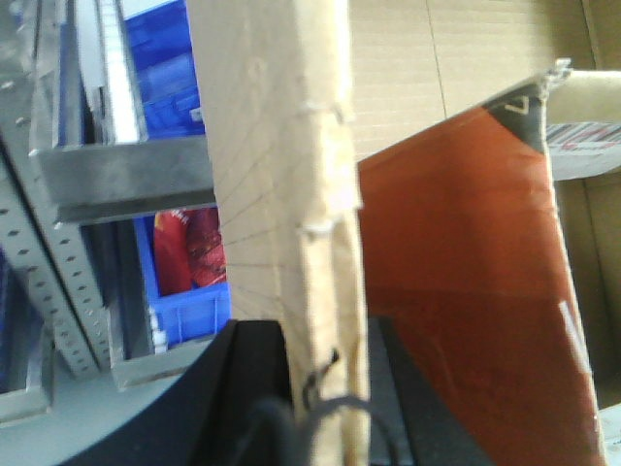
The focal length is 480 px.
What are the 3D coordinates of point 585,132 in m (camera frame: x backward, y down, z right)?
(-0.184, -0.030, 0.108)

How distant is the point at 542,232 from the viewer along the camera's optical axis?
5.25 inches

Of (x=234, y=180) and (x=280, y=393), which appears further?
(x=234, y=180)

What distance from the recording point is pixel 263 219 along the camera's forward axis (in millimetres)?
110

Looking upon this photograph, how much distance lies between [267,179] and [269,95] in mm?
18

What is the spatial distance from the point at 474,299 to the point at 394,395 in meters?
0.093

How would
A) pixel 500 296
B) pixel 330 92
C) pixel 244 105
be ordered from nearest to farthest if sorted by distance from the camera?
pixel 330 92, pixel 244 105, pixel 500 296

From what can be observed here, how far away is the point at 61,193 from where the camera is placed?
46.1 centimetres

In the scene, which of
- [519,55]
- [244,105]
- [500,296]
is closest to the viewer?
[244,105]

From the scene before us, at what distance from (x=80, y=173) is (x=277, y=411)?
433 millimetres

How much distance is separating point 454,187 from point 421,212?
22 mm

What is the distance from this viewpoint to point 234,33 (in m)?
0.114

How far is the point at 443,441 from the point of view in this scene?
0.227ft

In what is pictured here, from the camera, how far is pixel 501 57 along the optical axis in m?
0.337

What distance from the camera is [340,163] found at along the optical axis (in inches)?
2.90

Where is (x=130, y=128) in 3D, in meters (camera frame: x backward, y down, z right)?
(-0.506, -0.087, -0.177)

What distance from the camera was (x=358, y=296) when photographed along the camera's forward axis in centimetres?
8.1

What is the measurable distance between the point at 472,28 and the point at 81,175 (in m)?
0.360

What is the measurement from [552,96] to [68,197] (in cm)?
43.8

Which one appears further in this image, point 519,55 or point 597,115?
point 519,55

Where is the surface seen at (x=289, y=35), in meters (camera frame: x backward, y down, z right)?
(-0.075, -0.027, -0.002)

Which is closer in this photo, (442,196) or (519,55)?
(442,196)

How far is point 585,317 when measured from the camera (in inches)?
12.49
